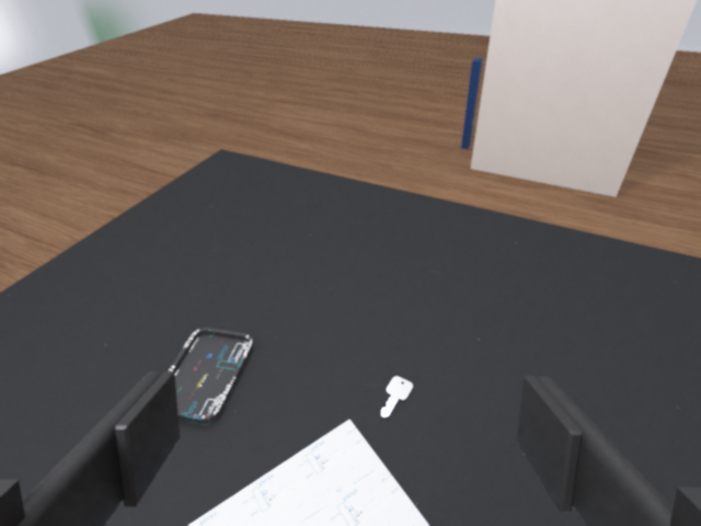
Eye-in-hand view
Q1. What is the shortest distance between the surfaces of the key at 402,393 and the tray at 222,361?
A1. 0.16 m

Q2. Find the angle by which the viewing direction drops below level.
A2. 41 degrees

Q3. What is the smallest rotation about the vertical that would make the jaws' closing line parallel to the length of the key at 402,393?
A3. 59 degrees

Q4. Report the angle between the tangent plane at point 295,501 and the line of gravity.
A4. 90 degrees

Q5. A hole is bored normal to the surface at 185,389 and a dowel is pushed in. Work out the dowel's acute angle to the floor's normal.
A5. 0 degrees

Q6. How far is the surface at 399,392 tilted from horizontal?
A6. 2 degrees

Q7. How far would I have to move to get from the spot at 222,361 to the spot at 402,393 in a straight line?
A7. 0.20 m

